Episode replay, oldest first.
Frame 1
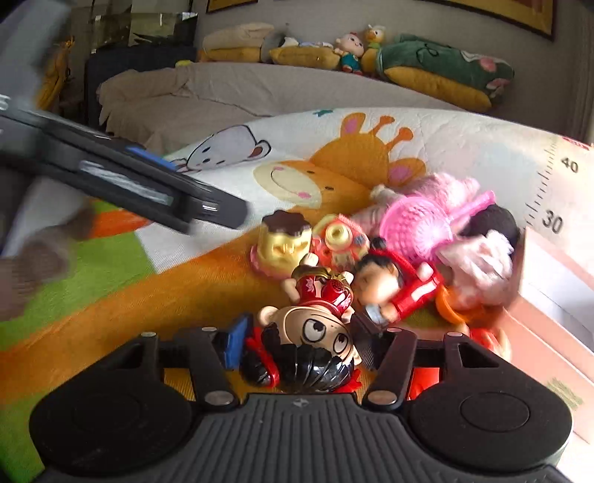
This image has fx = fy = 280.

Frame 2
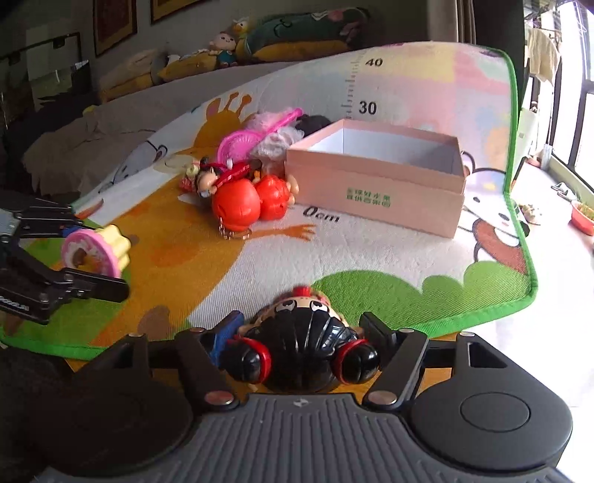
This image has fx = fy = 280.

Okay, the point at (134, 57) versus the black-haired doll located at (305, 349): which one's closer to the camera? The black-haired doll located at (305, 349)
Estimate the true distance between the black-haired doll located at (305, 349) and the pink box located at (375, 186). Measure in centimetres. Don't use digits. Twenty-one centimetres
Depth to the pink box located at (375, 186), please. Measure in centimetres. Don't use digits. Twenty-seven centimetres
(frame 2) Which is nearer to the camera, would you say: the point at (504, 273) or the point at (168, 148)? The point at (504, 273)
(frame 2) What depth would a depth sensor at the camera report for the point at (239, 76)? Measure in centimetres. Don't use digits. One hundred ten centimetres
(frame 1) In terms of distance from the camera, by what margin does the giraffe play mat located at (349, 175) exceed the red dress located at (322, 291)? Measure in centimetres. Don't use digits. Thirty-one centimetres
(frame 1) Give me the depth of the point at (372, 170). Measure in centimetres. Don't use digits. Forty-two centimetres
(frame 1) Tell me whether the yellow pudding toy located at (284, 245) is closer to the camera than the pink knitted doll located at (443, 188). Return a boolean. True
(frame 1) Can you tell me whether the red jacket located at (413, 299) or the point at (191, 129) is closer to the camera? The red jacket located at (413, 299)
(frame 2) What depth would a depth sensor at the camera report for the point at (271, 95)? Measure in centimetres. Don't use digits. Forty-nine centimetres
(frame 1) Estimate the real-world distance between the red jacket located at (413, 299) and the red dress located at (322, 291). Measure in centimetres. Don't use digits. Eight centimetres
